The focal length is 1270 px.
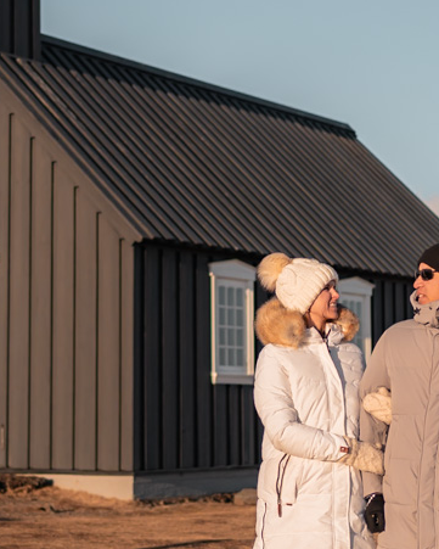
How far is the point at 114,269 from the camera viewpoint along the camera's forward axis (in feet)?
51.6

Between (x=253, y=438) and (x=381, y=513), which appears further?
(x=253, y=438)

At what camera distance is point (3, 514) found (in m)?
13.9

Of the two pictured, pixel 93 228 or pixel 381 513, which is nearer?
pixel 381 513

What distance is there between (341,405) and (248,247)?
40.6 ft

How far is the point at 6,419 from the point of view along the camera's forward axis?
16.5 metres

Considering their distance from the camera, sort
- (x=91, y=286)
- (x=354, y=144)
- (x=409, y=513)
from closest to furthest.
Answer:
1. (x=409, y=513)
2. (x=91, y=286)
3. (x=354, y=144)

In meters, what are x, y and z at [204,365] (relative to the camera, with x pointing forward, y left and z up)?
(16.87, 0.19, -1.20)

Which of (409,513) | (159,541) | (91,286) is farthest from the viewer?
(91,286)

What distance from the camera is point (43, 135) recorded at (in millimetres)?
16366

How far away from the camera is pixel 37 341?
1630 centimetres

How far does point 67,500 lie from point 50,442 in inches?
39.4

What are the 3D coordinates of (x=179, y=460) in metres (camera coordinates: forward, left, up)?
(16.19, 0.51, -2.36)

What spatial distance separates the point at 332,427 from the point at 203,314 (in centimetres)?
1164

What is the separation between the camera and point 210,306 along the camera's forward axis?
671 inches

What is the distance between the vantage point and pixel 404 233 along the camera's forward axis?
22716 mm

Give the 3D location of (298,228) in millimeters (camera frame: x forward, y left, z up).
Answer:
(19615, -1216, 713)

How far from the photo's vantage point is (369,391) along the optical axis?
523 cm

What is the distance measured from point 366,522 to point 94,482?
10977mm

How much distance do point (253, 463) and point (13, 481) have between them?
3583 mm

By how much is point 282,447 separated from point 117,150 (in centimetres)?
1285

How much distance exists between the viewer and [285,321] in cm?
533

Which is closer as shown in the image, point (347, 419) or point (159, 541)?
point (347, 419)
